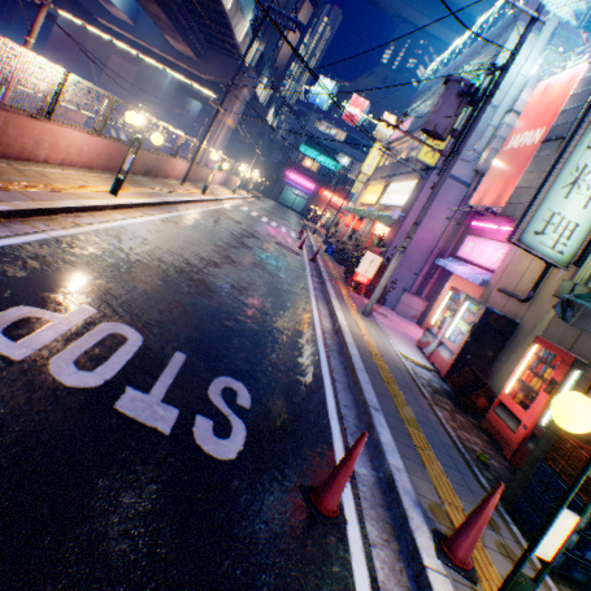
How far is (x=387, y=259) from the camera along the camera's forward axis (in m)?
16.1

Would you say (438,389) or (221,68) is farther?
(221,68)

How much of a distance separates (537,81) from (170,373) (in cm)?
1665

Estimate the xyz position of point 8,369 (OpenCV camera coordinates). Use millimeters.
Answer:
(-2464, 613, 3630)

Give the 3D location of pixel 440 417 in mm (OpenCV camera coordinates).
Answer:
(2586, 2121, 7693)

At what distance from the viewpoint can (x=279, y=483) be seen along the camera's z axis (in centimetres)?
415

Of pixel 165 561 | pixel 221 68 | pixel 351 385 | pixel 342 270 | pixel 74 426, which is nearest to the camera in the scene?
pixel 165 561

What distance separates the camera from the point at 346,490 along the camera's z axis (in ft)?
15.1

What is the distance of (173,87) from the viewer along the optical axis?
42.6m

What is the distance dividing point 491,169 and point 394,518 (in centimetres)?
1389

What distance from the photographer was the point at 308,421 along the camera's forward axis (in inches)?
218

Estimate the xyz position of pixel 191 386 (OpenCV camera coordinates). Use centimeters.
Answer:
(-119, 100, 486)

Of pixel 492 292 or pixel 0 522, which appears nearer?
pixel 0 522

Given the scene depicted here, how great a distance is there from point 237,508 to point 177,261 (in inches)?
246

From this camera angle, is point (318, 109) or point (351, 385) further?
point (318, 109)

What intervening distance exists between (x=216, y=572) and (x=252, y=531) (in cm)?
51

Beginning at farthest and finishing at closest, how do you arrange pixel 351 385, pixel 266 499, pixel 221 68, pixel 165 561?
1. pixel 221 68
2. pixel 351 385
3. pixel 266 499
4. pixel 165 561

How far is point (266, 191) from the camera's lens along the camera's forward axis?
213 feet

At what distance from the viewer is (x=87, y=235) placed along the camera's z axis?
7570mm

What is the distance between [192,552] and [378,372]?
226 inches

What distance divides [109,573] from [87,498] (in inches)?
21.2

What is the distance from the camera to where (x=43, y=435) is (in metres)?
3.23

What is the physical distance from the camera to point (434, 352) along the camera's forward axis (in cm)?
1130
